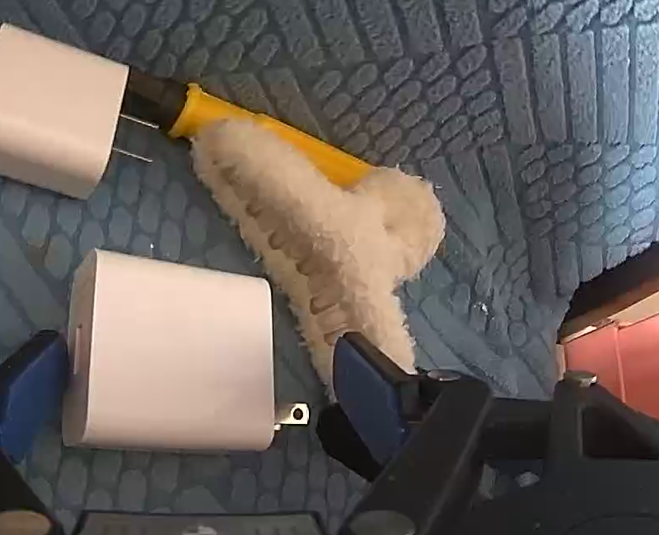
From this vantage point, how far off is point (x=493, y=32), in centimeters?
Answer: Roughly 17.6 cm.
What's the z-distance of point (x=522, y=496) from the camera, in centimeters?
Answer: Roughly 7.0 cm.
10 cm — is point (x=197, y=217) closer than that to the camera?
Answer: No.
